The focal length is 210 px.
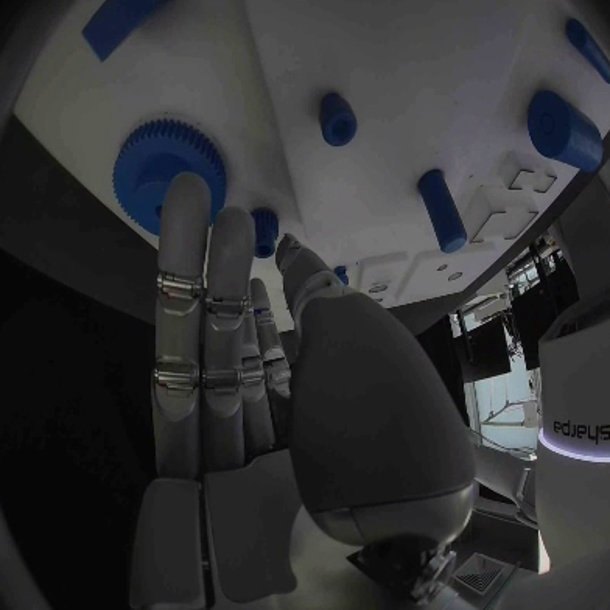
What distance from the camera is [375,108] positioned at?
0.07 metres

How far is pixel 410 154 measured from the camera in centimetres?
8.8

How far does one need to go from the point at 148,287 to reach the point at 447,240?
252mm

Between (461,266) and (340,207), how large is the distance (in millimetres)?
204

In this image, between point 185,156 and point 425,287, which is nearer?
point 185,156

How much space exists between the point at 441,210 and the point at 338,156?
0.190 ft

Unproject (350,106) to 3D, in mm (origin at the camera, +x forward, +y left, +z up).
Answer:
(70, -18, 65)

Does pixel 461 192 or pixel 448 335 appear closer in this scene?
pixel 461 192

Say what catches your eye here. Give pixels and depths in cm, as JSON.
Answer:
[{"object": "blue gear", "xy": [165, 165], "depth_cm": 7.3}]

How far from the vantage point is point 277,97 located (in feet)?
0.21

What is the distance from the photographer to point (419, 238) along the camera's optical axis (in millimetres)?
178

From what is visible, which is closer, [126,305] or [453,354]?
[126,305]

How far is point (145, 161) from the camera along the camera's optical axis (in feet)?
0.23

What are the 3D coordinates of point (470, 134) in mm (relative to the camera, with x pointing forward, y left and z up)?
(75, -85, 73)

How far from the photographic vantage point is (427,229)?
0.17m

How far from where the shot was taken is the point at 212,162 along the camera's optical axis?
8.5 centimetres

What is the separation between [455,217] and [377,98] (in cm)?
6.1

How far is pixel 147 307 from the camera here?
8.45 inches
